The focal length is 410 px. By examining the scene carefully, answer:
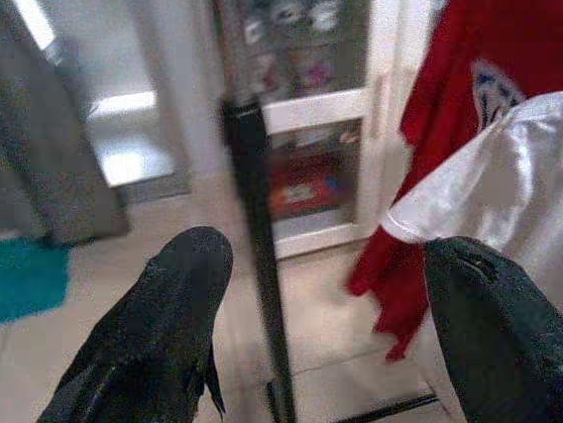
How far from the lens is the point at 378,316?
2.991ft

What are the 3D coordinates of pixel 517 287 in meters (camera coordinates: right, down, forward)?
(0.041, 0.013, 0.071)

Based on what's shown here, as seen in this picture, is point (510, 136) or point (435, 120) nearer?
point (510, 136)

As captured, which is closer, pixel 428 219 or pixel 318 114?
pixel 428 219

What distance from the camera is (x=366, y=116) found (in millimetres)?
875

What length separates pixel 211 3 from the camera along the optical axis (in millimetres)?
229

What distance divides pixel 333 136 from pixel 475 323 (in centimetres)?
89.5

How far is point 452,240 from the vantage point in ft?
0.307

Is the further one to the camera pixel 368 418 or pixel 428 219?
pixel 368 418

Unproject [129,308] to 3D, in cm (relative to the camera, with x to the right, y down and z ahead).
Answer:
(-2.5, 1.6, 6.9)

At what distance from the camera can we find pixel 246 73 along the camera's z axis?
0.247m

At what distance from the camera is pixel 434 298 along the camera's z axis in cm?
9.6

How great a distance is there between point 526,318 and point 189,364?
5.8 cm

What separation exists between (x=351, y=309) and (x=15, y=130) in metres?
0.853

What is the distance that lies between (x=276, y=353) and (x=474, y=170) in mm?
281

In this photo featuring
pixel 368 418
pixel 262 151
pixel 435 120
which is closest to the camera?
pixel 262 151

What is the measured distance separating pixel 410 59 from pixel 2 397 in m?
1.086

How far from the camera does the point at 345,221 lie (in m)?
1.095

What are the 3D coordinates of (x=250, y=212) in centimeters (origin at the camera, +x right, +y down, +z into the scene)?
(-2.3, 0.1, 31.5)

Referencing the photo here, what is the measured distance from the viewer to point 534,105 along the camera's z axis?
12.74 inches

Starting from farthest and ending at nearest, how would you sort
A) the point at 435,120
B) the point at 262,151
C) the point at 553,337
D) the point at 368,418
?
the point at 368,418
the point at 435,120
the point at 262,151
the point at 553,337

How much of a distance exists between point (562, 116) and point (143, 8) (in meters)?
0.977

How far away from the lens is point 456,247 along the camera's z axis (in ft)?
0.291
